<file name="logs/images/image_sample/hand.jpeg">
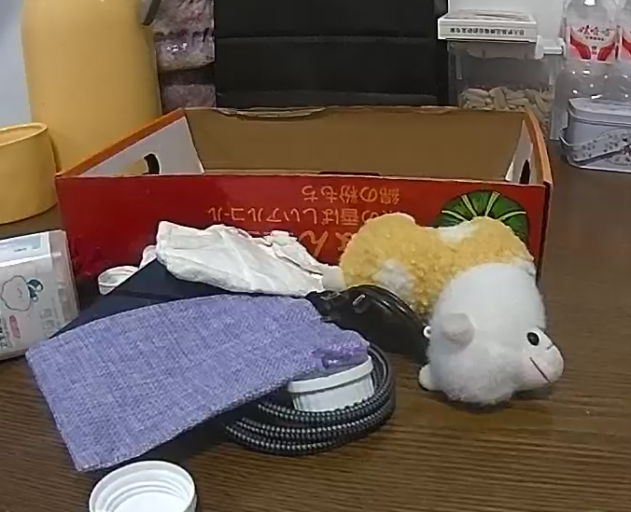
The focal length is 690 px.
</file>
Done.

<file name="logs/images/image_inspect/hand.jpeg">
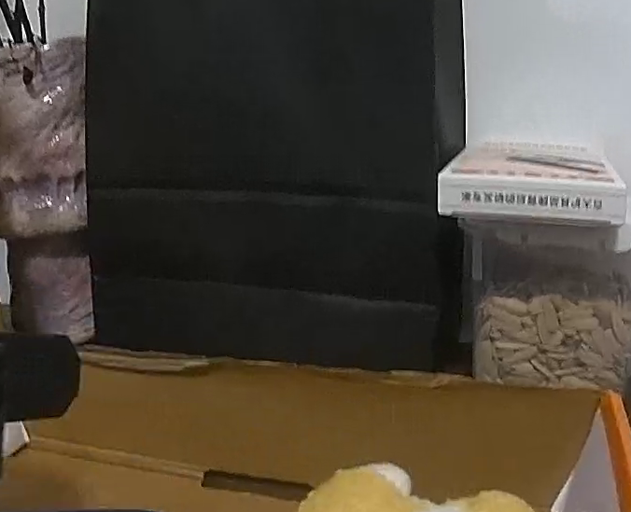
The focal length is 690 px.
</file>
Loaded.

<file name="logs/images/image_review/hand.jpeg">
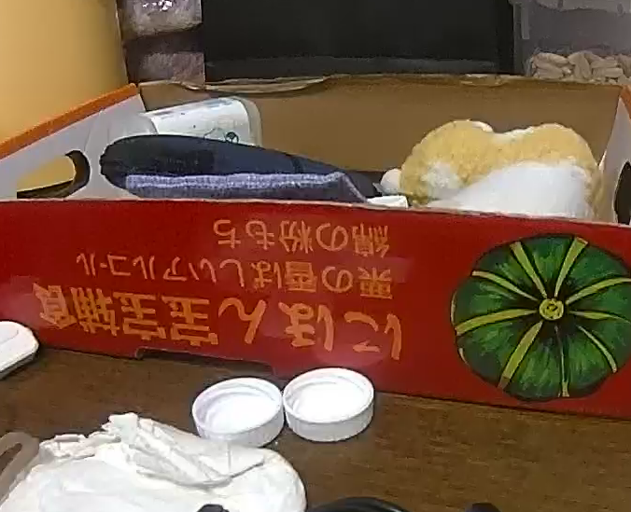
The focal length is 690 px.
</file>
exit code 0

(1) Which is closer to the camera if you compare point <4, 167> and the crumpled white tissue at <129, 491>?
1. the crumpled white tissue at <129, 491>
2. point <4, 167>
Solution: 1. the crumpled white tissue at <129, 491>
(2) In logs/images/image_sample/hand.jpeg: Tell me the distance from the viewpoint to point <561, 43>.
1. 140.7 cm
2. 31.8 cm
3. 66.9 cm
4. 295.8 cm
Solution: 3. 66.9 cm
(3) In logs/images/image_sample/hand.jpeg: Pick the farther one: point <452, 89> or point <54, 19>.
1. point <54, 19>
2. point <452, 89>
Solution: 2. point <452, 89>
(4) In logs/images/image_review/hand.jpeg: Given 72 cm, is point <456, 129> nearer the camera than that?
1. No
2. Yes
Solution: 2. Yes
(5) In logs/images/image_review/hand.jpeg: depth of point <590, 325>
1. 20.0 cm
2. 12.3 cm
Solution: 1. 20.0 cm
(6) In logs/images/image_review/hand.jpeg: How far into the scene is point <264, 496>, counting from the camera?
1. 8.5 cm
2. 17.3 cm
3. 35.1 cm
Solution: 2. 17.3 cm
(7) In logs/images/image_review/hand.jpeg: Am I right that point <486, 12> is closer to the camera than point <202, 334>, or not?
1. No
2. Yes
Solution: 1. No
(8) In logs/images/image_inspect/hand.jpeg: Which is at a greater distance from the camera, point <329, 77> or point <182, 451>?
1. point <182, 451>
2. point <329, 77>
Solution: 2. point <329, 77>
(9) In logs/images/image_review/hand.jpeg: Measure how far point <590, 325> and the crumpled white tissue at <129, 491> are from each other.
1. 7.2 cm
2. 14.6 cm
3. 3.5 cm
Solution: 2. 14.6 cm
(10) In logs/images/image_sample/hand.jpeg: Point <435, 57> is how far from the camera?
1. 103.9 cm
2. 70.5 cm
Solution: 2. 70.5 cm
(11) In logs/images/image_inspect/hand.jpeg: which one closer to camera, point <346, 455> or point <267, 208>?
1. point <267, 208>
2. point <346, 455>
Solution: 2. point <346, 455>
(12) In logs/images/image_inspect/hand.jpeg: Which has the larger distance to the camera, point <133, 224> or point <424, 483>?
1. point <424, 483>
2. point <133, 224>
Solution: 2. point <133, 224>
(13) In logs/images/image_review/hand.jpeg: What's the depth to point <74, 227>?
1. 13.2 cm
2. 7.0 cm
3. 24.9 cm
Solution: 3. 24.9 cm
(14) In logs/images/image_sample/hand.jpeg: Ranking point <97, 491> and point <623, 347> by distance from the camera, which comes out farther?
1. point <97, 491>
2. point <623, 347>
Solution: 2. point <623, 347>
